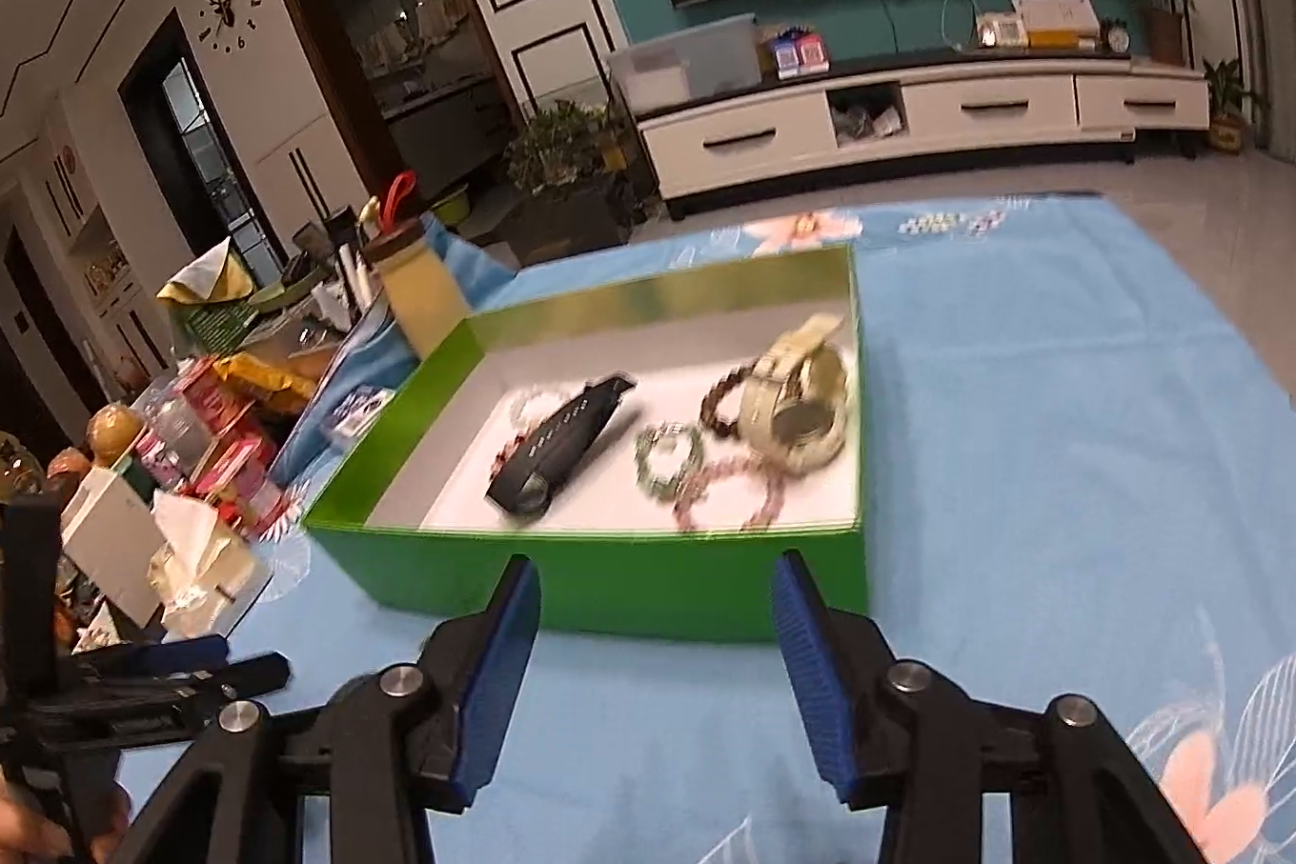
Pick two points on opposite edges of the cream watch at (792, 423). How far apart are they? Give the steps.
Real size ≈ 6.8 cm
Endpoints: (792, 331), (792, 474)
Size in pixels = 474 − 331 = 143 px
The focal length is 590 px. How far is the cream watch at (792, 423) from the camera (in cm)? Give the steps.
Distance = focal length × real size ÷ size in pixels = 590 × 6.8 ÷ 143 = 28.1 cm
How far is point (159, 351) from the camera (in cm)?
286.2
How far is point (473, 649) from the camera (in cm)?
8.3
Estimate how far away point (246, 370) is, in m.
0.48
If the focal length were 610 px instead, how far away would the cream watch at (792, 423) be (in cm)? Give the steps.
Distance = focal length × real size ÷ size in pixels = 610 × 6.8 ÷ 143 = 29.0 cm
